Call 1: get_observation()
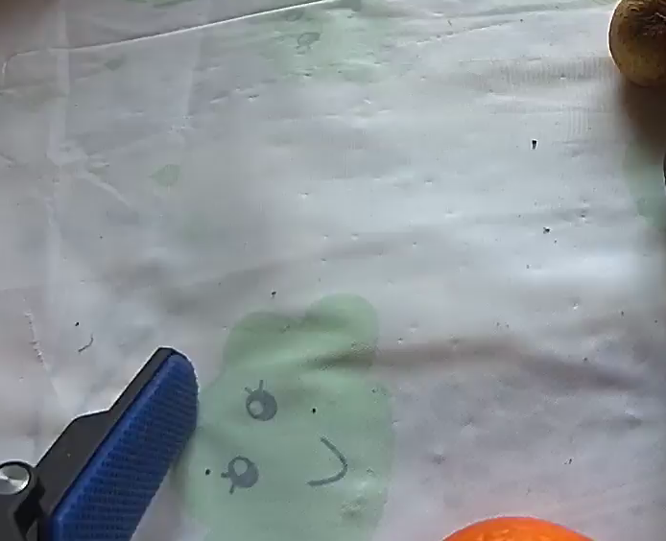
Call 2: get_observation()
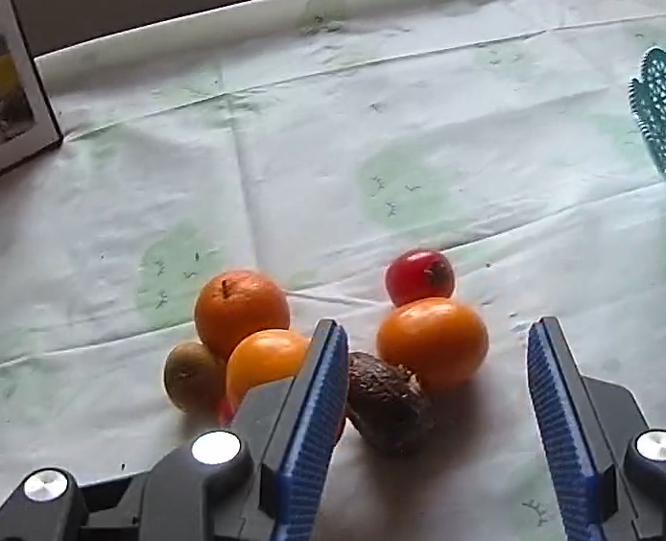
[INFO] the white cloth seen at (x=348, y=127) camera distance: 355 mm
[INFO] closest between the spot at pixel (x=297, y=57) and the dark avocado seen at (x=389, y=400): The dark avocado seen at (x=389, y=400)
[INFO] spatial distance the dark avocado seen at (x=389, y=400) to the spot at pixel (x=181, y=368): 83 mm
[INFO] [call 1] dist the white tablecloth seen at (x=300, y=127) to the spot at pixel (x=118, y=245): 57 mm
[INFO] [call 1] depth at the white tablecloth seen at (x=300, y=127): 153 mm
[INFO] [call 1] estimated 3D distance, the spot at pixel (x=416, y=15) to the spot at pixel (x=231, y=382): 121 mm
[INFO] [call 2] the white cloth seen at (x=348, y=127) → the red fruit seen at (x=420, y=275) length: 150 mm
